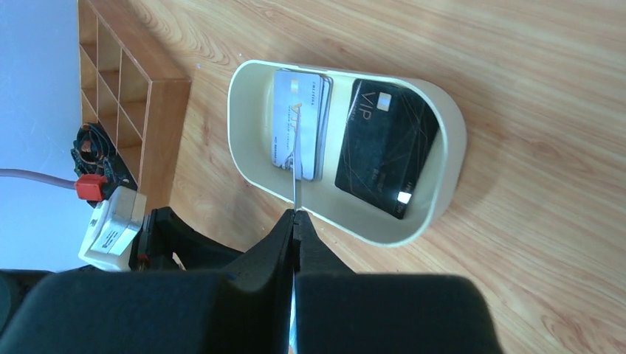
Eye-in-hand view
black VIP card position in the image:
(384, 147)
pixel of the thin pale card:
(293, 184)
